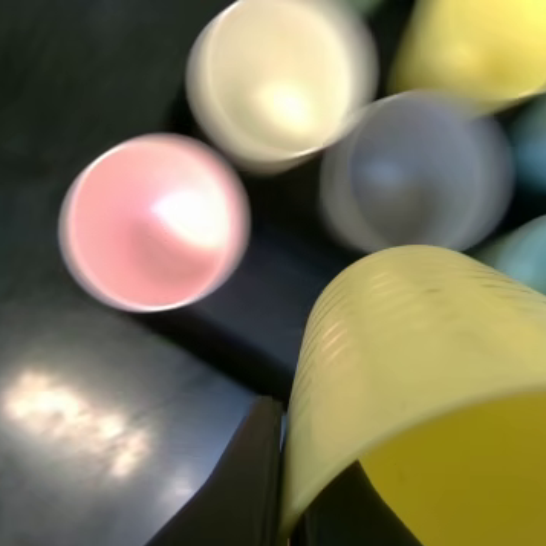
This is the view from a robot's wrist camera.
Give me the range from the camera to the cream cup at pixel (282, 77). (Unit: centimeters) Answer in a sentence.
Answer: The cream cup at pixel (282, 77) has a depth from the camera of 22.8 centimeters.
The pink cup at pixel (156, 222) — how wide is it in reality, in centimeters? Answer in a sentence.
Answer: Width-wise, the pink cup at pixel (156, 222) comes in at 8.0 centimeters.
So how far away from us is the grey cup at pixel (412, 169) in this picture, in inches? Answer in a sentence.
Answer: The z-distance from the camera to the grey cup at pixel (412, 169) is 9.3 inches.
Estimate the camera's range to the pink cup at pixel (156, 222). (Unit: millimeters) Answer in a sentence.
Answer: Along the camera's viewing axis, the pink cup at pixel (156, 222) is 225 millimeters out.
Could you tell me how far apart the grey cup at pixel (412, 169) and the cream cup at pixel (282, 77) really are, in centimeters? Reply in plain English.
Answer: Straight-line distance, the grey cup at pixel (412, 169) to the cream cup at pixel (282, 77): 7.5 centimeters.
